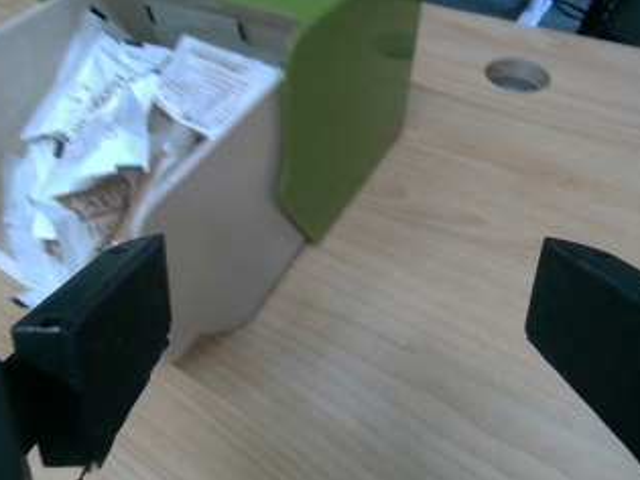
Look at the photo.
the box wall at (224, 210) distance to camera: 15.9 centimetres
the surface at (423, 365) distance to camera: 21.0 centimetres
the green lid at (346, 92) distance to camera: 20.2 centimetres
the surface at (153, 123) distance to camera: 19.7 centimetres
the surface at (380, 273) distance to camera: 24.2 centimetres
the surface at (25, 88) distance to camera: 20.3 centimetres
